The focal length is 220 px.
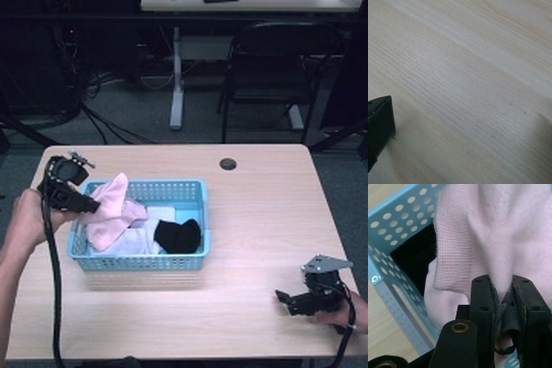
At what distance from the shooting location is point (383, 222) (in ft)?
0.79

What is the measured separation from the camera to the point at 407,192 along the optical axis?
0.23 metres

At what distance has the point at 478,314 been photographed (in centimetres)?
7.5

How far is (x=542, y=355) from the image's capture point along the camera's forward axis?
0.07 m

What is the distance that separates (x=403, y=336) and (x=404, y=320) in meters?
0.09

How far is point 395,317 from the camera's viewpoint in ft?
0.65

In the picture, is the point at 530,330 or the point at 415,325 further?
the point at 415,325

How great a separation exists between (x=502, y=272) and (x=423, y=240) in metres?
0.21

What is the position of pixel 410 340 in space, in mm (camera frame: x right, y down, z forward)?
(-42, 55, 192)

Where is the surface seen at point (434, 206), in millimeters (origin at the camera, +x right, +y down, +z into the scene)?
(-29, -82, 267)

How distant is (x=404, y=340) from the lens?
0.908ft

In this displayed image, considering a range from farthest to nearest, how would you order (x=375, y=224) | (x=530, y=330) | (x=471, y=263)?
1. (x=375, y=224)
2. (x=471, y=263)
3. (x=530, y=330)

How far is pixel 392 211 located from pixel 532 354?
0.21 m

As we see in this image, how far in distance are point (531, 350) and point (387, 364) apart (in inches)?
1.79

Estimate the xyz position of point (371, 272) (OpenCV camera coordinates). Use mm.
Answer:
(-80, -3, 209)

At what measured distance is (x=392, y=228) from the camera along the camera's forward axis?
25.6 cm

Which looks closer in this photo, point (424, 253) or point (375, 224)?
point (375, 224)

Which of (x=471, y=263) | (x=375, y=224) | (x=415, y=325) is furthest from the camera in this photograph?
(x=375, y=224)

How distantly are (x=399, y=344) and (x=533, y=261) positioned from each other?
0.23 metres

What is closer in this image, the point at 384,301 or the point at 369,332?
the point at 384,301

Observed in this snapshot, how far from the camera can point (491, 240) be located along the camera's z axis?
9.5 centimetres

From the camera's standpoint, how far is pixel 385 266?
9.24 inches

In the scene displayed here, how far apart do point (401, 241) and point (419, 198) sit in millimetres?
65
